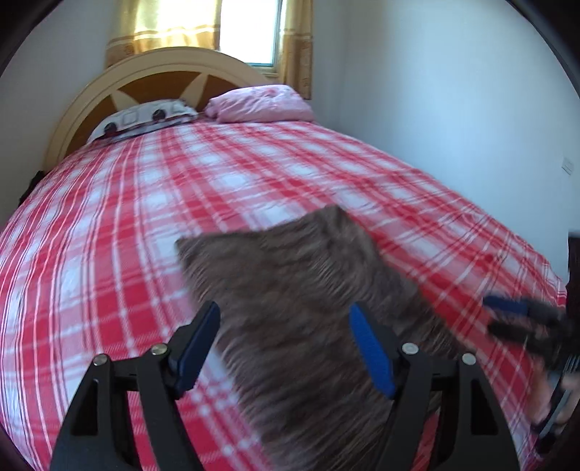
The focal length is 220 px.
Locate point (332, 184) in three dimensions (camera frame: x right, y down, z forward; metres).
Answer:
(0.105, -0.134, 0.450)

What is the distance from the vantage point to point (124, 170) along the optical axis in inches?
19.47

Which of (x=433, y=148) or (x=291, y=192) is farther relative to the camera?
(x=433, y=148)

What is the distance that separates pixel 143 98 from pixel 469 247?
170.9 centimetres

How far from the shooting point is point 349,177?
0.498 m

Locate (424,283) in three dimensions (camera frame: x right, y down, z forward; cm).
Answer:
(18.5, 4.7, 24.6)

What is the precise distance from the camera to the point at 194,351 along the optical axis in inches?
2.96

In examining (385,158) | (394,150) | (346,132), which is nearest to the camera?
(385,158)

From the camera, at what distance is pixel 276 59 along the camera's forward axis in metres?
1.278

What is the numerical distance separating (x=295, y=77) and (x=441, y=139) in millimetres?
1170

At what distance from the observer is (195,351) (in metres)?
0.076

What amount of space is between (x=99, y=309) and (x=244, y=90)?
1.326 m

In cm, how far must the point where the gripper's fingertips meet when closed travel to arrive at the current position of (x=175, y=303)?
14.1

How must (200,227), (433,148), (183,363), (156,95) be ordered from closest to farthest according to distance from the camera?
(183,363) < (200,227) < (156,95) < (433,148)

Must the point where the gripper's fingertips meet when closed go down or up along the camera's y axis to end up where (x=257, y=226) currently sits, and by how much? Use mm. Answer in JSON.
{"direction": "up", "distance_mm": 65}

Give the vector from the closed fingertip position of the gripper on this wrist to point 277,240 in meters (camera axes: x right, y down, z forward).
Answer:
(-0.006, -0.043, 0.112)

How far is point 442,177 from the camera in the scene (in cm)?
122.0

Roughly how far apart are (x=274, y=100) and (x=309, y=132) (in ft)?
1.343

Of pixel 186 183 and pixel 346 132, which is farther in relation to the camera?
pixel 346 132

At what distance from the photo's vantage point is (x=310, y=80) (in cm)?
140.9

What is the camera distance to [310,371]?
0.137m

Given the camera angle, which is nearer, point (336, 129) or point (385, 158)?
point (385, 158)

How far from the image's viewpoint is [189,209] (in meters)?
0.346

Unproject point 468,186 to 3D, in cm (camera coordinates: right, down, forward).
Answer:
(123.8, -40.7, 105.3)

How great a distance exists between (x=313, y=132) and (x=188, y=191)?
27.24 inches

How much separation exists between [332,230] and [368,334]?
0.186 meters

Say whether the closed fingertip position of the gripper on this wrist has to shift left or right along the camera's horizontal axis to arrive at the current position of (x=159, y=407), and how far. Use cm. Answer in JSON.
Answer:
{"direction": "left", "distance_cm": 3.5}
